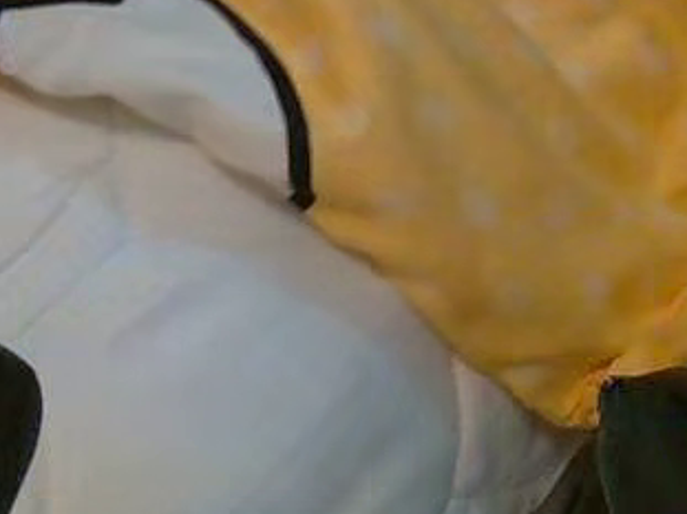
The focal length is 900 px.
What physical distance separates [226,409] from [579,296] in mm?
108

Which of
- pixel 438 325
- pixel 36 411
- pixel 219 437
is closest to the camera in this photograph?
pixel 36 411

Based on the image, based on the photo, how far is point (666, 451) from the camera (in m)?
0.092

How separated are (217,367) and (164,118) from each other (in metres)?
0.077

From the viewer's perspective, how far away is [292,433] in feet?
0.729

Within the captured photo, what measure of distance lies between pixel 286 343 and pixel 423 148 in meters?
0.065

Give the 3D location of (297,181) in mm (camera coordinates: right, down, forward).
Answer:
(-13, -20, 244)

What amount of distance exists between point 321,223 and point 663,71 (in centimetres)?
11.4

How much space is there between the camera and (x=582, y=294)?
26.5cm

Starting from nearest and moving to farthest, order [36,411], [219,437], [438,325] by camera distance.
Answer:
1. [36,411]
2. [219,437]
3. [438,325]

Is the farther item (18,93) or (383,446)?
(18,93)

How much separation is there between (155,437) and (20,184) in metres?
0.091

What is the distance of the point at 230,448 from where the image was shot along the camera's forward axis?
218 mm

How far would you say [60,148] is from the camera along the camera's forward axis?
0.860ft

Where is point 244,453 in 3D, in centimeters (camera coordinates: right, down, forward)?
(-2.4, 4.9, 21.8)

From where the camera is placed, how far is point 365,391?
232 mm

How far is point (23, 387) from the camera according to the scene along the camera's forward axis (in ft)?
0.310

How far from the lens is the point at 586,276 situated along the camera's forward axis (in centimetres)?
26.5

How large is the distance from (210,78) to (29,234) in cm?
6.8

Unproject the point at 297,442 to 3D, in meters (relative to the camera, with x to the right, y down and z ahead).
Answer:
(-0.012, 0.046, 0.221)

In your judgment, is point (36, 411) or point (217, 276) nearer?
point (36, 411)

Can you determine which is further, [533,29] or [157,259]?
[533,29]

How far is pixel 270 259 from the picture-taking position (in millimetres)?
242
